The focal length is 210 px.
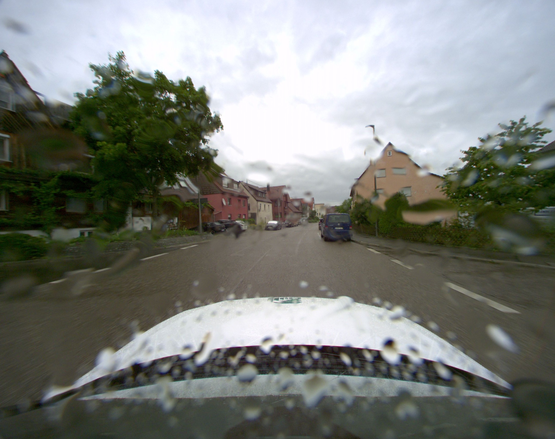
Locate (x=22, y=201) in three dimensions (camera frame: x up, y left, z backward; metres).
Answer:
(0.89, 13.76, -11.04)

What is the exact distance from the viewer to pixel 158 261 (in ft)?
26.2

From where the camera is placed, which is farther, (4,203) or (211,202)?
(211,202)

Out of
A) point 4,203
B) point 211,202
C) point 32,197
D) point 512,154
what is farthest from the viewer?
point 211,202

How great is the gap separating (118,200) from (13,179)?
509 cm

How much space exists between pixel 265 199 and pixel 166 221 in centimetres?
2840

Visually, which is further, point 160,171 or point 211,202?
point 211,202

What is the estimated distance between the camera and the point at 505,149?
39.7 ft

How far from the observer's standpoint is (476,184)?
37.1 ft

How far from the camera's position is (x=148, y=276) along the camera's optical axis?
593cm

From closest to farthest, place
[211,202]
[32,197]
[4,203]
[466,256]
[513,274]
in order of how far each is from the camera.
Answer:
[513,274]
[466,256]
[4,203]
[32,197]
[211,202]

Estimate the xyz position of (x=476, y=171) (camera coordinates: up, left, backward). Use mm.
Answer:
(2909, -12248, -13022)

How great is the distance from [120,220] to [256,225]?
19656 mm

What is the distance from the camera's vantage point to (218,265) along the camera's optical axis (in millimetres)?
7201

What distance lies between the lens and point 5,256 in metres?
7.55

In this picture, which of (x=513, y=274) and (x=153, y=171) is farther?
(x=153, y=171)

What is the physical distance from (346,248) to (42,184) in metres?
17.0

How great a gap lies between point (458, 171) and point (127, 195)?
2413 cm

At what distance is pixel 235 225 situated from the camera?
24.4m

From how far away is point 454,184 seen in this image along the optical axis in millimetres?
15809

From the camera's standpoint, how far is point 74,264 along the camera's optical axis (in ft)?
29.1

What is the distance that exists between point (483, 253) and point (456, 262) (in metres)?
2.06

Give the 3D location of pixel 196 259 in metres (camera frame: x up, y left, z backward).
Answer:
(-1.64, 3.38, -8.26)
